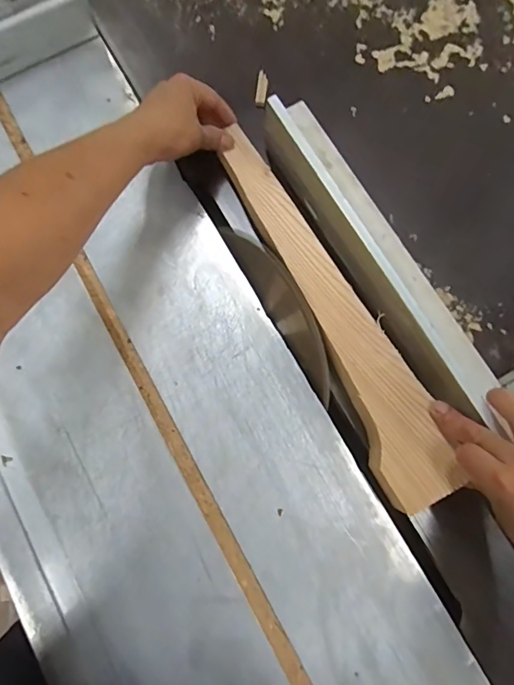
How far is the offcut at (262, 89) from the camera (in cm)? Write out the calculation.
Endpoints: (263, 69), (258, 107)
True size ≈ 4.9 cm
Size in the image = √((263 − 258)² + (107 − 69)²) = 38 px
Focal length ≈ 430 px
Depth = focal length × true size / size in the image = 430 × 4.9 / 38 = 55.4 cm
